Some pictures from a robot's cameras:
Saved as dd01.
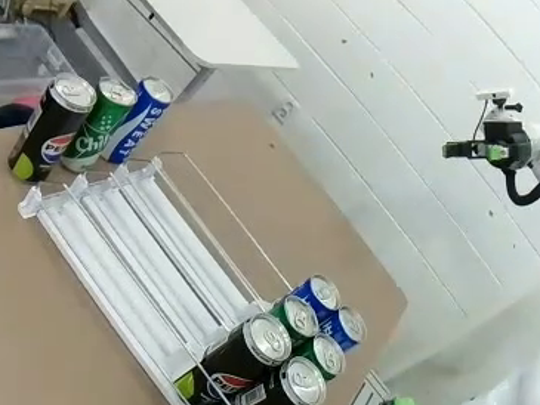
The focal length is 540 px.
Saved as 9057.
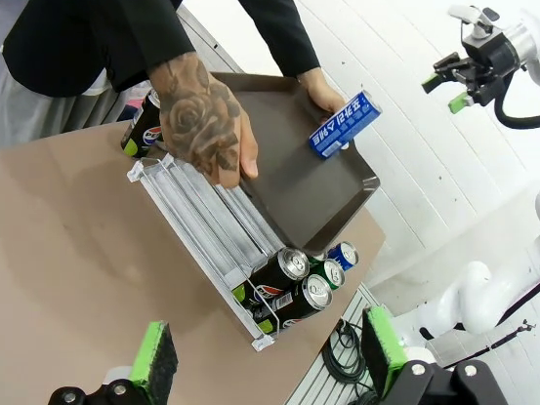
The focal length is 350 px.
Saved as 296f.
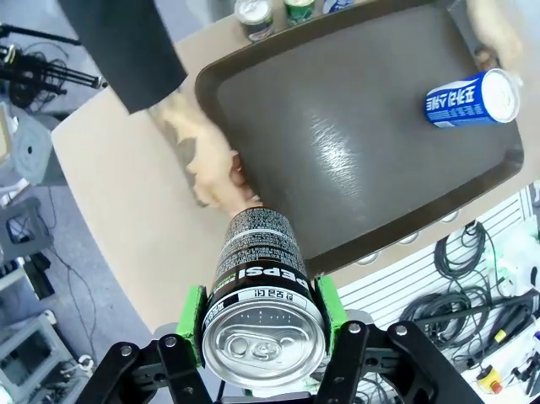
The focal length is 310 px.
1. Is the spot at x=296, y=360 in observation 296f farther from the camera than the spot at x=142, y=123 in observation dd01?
No.
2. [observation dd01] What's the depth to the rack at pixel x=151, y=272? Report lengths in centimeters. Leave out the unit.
66
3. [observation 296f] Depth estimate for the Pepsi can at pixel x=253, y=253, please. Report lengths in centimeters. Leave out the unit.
16
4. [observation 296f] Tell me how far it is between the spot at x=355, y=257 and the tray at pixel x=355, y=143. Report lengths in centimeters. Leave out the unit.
15
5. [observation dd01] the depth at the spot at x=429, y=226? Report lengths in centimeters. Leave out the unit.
205
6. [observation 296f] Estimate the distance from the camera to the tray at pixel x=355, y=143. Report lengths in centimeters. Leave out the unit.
36
